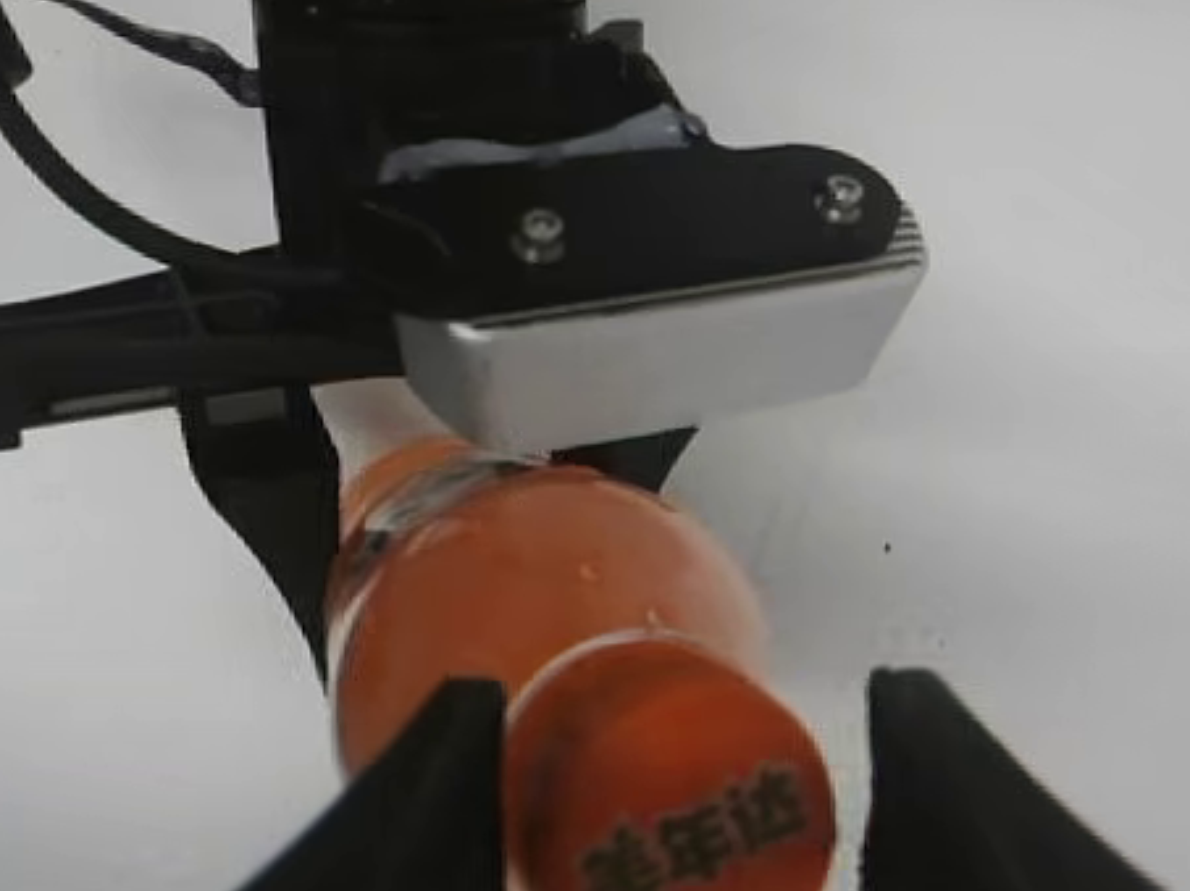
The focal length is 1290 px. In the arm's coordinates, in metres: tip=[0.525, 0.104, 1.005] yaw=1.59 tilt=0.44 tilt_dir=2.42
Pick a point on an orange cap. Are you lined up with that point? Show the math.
Orange cap: at (679, 842)
Where the gripper would land: (695, 776)
Offset right in the image ~ -0.003 m
Offset up in the image ~ -0.004 m
Image right, in the arm's axes = (cos(yaw), sin(yaw)) = (cos(1.59), sin(1.59)) = (-0.019, 1.000)
Image up, in the arm's axes = (-sin(yaw), cos(yaw)) = (-1.000, -0.019)
Move = offset right * image right + offset up * image up = -0.003 * (-0.019, 1.000) + (-0.004) * (-1.000, -0.019) = (0.004, -0.003) m
New position = tip + move = (0.525, 0.104) + (0.004, -0.003) = (0.529, 0.101) m
Distance to move = sqrt(0.004**2 + (-0.003)**2) = 0.005 m
Lined up (within 0.02 m)? 0.005 < 0.02, so yes
